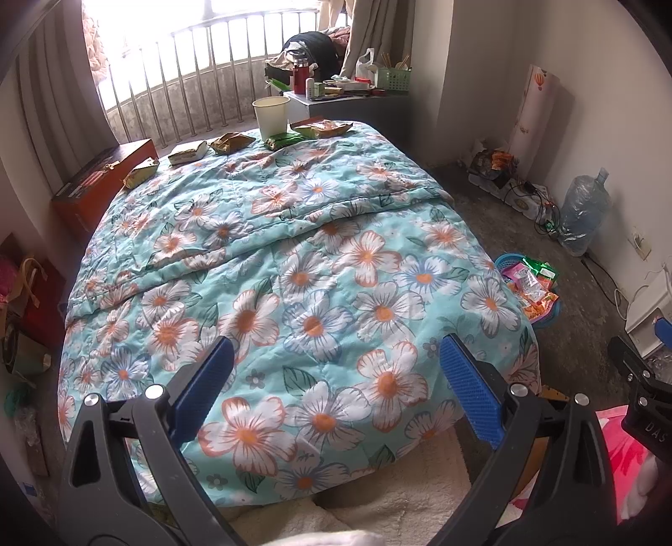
**Question:** please estimate depth for the point at (319, 353)
Tell me briefly.
**Answer:** Looks like 21.6 centimeters.

**Question:** Find the distance between the point at (374, 167) and the camera. Tell me briefly.
**Answer:** The depth is 38.3 centimeters.

**Question:** how much further back is the point at (156, 97) compared to the point at (424, 245)
Tell me briefly.
**Answer:** Just about 112.2 centimeters.

**Question:** If I'm looking through this camera, how far away is the point at (179, 284)? Tell me briefly.
**Answer:** Looks like 26.0 centimeters.

**Question:** How far is the point at (332, 480) from me, looking through this camera? Tell me briefly.
**Answer:** It's about 16.7 centimeters away.

**Question:** how far is the point at (332, 480) from the point at (179, 284) in real life
Tell me briefly.
**Answer:** Around 26.1 centimeters.

